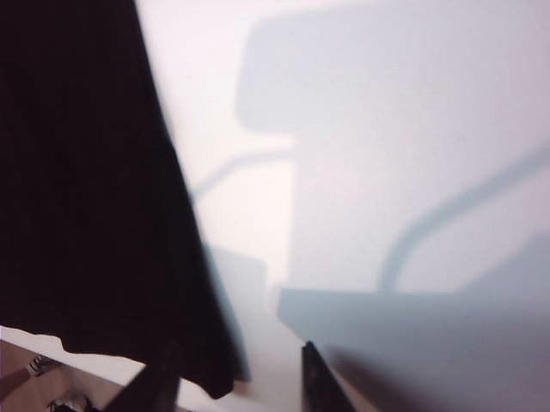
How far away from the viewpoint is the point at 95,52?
0.14m

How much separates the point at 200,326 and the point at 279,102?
8.1 cm

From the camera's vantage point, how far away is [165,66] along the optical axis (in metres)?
0.13

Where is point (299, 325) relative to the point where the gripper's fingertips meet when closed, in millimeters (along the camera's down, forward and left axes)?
(0, 23, -15)

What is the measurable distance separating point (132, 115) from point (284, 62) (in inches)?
2.59

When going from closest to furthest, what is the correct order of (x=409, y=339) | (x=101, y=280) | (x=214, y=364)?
(x=409, y=339)
(x=214, y=364)
(x=101, y=280)

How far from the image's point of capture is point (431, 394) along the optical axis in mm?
98

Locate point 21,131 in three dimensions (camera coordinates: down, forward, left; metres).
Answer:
(-0.036, 0.191, 0.126)

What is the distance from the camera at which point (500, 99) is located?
0.08 m

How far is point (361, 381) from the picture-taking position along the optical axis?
110 millimetres

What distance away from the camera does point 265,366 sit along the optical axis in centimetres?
13.1

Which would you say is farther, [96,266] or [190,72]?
[96,266]

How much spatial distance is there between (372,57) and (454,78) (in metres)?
0.02

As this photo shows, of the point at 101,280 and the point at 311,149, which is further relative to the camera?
the point at 101,280

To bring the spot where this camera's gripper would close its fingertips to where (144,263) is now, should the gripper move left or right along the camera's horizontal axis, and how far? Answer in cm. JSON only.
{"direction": "left", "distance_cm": 4.4}

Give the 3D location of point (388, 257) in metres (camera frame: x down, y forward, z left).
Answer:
(0.013, 0.096, -0.027)

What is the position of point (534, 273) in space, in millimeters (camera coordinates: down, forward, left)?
(14, 79, -51)

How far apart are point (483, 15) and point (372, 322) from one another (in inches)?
2.93

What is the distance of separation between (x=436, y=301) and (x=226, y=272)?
68 millimetres

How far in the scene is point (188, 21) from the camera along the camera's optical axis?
0.12 metres

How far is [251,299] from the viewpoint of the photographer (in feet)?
0.42

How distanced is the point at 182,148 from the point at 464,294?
3.76 inches

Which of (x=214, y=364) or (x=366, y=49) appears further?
(x=214, y=364)

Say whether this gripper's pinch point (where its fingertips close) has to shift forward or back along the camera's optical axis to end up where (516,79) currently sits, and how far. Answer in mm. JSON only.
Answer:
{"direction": "back", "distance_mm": 22}

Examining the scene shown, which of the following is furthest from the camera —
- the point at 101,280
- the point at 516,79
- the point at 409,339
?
the point at 101,280

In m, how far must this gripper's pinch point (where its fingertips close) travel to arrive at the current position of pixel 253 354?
0.04

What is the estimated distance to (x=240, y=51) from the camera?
111mm
